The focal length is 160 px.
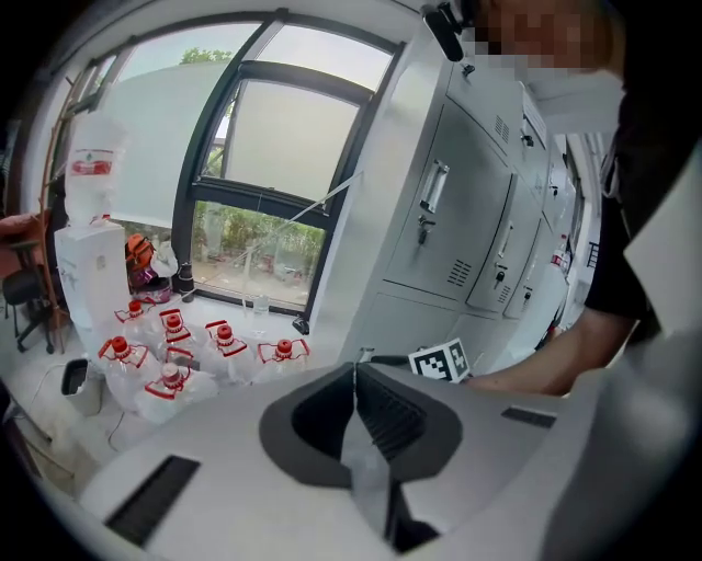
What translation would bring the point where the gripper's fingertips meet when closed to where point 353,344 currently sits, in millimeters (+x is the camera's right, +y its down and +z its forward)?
(-5, 103, 276)

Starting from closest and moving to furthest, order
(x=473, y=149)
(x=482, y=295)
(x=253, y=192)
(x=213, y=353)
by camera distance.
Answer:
(x=473, y=149) < (x=482, y=295) < (x=213, y=353) < (x=253, y=192)

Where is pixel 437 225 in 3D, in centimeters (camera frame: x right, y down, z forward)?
(18.1, -11.8, 32.2)

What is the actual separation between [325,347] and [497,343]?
781 mm

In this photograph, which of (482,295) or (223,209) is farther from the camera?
(223,209)

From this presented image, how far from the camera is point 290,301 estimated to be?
3.695ft

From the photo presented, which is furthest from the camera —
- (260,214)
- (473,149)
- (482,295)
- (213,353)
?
(260,214)

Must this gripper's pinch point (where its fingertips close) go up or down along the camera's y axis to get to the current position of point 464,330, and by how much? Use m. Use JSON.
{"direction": "down", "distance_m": 0.113}

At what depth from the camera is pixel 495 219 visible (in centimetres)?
35.4

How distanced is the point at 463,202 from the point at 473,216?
50 millimetres

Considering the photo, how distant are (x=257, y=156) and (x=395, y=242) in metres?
1.052

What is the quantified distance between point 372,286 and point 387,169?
0.297 m

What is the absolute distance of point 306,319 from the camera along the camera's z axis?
108.6 cm

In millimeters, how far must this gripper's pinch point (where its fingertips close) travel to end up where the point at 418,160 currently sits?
345

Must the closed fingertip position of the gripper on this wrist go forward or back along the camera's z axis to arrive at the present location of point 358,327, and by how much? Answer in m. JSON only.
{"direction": "forward", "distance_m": 0.259}

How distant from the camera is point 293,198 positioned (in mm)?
838

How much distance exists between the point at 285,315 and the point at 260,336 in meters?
0.268

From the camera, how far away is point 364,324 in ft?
1.215

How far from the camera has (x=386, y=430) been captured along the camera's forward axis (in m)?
0.071

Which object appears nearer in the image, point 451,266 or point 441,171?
point 441,171

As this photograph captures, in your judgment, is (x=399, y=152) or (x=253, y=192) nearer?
(x=399, y=152)

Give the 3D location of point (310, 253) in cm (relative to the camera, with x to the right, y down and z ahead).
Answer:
(-26.7, -17.3, 104.0)

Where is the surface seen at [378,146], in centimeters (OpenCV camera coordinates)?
(9.4, -47.6, 48.8)

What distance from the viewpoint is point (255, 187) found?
0.769 m

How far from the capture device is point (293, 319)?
1.043 meters

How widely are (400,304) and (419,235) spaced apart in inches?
6.28

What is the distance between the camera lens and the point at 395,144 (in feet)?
1.153
